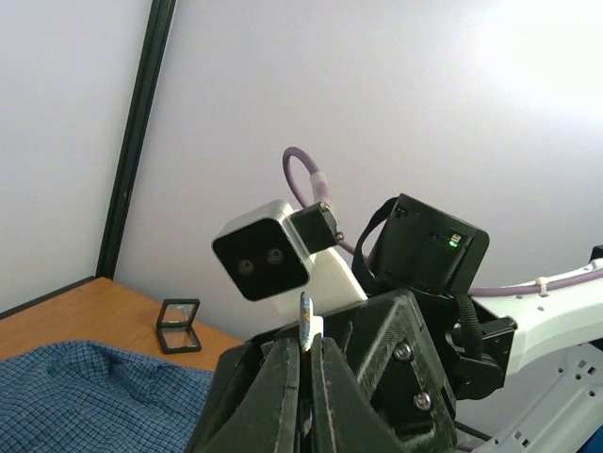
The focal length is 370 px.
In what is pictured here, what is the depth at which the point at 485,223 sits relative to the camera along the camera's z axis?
2.171ft

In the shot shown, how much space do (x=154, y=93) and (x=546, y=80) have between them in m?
0.724

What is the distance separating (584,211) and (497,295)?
44.8 cm

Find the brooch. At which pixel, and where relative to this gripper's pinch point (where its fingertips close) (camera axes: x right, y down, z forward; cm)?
[305,326], offset (0.1, -1.0, 0.0)

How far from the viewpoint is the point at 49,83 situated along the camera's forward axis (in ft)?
1.853

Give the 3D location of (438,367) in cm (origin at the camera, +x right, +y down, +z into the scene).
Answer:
(6.7, 6.7, 17.6)

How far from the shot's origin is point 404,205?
251 millimetres

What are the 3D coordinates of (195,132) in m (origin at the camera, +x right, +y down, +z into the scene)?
(-0.212, -0.195, 0.758)

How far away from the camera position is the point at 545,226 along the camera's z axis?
2.106ft

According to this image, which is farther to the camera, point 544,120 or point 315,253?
point 544,120

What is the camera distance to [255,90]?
708mm

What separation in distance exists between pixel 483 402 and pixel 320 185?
2.405 feet

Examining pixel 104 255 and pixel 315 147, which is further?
pixel 104 255

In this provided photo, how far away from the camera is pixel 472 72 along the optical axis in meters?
0.618

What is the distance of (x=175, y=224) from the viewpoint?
0.807m

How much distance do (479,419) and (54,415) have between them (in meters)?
0.748

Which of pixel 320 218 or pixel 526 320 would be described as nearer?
pixel 320 218

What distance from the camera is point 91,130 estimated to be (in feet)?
2.232
